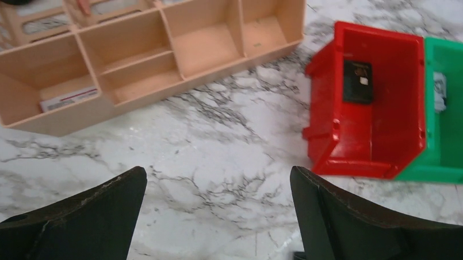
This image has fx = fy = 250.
[request] Is the green bin seen at x=448, y=132 sitting left or right of the fingertips?
[reply] Right.
[request] Moving forward 13 cm along where it's aimed, does the hand stay short of the green bin seen at x=448, y=132? (Y/N)
[reply] Y
